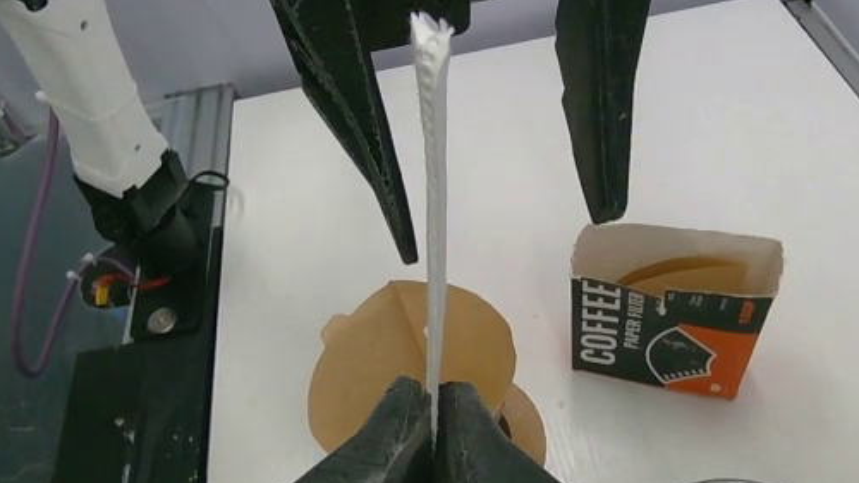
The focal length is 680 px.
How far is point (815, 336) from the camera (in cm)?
56.2
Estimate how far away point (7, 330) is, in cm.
68.6
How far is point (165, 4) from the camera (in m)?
0.781
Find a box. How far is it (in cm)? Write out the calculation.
Location: (669, 303)
Edge pixels: (572, 289), (764, 321)
Apparent size = sqrt((764 - 572)^2 + (321 - 289)^2) = 195 px
Actual size: about 13.0 cm
Depth = focal length * actual size / apparent size = 680 * 13.0 / 195 = 45.3 cm
